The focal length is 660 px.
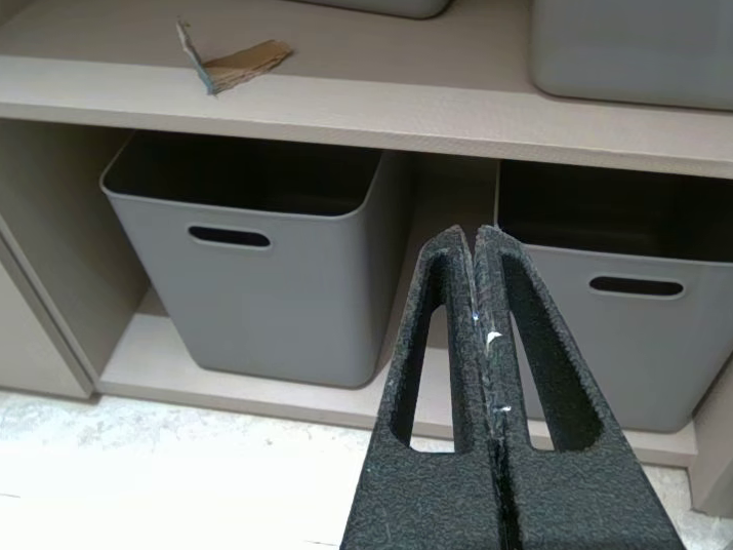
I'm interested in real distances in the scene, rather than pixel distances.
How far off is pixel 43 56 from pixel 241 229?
22.2 centimetres

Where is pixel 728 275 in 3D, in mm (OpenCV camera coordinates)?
(305, 0, 539)

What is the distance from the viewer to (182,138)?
2.550 feet

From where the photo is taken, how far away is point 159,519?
30.56 inches

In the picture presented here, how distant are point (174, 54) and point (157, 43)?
29 millimetres

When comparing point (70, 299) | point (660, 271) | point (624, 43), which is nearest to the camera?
point (624, 43)

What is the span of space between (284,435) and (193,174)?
13.04 inches

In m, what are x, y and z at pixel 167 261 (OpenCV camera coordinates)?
(-0.198, -0.015, 0.698)

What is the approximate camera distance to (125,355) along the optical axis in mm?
885

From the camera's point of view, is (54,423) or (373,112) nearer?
(373,112)

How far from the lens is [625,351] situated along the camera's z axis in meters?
0.639

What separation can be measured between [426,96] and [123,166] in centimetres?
32.7

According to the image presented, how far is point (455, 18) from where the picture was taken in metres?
0.610

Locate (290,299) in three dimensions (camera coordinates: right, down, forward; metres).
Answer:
(-0.075, 0.024, 0.704)

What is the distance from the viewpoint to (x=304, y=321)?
73.0 cm

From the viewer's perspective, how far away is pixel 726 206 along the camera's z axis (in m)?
0.680

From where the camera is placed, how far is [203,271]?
69.6 centimetres

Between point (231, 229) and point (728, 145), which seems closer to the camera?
point (728, 145)

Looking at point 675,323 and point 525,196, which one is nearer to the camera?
point 675,323

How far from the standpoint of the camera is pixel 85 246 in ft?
2.624

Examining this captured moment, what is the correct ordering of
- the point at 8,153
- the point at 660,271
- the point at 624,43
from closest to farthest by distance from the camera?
the point at 624,43, the point at 660,271, the point at 8,153

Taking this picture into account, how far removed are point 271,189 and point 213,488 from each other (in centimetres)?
40.6

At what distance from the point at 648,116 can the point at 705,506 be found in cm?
46.7
